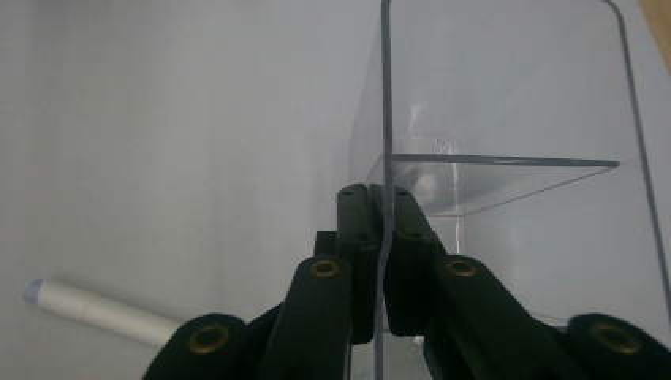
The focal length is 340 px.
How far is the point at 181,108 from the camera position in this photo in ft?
0.67

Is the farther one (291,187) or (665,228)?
(665,228)

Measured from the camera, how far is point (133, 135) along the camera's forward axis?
7.61 inches

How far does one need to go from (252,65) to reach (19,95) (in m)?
0.13

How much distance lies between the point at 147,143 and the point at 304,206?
0.10 metres

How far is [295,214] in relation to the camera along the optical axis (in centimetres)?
19.8

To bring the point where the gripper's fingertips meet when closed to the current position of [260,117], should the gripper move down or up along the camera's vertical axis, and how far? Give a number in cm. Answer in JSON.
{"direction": "up", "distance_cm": 5.3}

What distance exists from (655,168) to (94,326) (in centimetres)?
37.4

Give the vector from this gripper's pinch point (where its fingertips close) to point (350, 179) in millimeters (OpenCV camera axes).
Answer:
(0, -15, 87)

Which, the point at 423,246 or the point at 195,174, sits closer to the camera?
the point at 423,246

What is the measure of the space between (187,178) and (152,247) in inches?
1.63

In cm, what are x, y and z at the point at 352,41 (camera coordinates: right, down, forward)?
(1.3, -10.5, 24.1)

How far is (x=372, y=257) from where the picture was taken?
75 mm

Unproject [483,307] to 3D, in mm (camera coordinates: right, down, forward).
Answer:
(26, 21, 60)

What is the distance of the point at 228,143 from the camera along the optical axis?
0.20m

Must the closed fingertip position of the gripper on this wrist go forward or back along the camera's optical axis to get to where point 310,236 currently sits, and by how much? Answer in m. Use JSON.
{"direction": "forward", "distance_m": 0.083}

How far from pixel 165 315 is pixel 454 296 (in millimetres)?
157

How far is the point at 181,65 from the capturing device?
8.31 inches

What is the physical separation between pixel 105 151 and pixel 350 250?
0.17 m

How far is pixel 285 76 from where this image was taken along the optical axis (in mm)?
223

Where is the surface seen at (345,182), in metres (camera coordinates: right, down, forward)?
(0.007, -0.005, 0.209)

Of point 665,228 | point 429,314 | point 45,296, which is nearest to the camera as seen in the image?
point 429,314

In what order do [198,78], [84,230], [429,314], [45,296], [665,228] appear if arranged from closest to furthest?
[429,314], [45,296], [84,230], [198,78], [665,228]

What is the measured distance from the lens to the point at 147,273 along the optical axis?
17.4 cm

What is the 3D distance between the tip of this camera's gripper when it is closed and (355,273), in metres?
0.04

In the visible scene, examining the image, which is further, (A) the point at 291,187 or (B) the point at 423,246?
(A) the point at 291,187

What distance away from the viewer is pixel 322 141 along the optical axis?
214 mm
